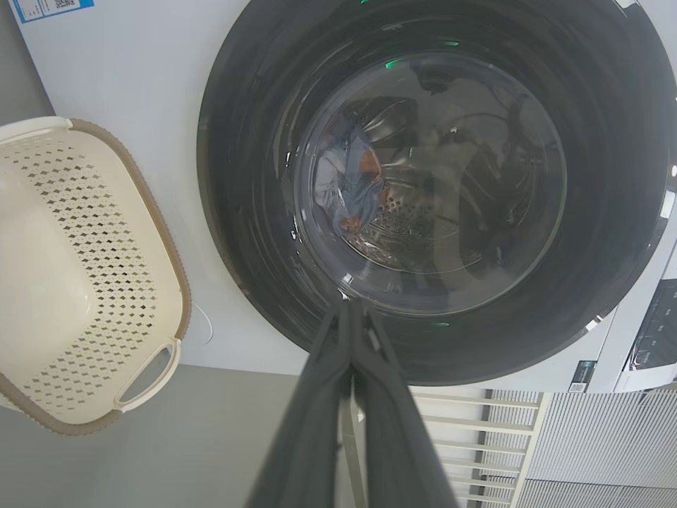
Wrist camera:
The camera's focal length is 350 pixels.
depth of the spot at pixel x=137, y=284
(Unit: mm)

494 millimetres, roughly.

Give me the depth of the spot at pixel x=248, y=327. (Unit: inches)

It's 21.2 inches away.

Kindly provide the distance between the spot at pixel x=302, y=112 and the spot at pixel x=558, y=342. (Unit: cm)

Best guess: 37.7 centimetres.

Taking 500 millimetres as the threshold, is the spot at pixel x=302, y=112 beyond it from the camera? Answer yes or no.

No

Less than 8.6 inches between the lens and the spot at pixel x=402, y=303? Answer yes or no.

No

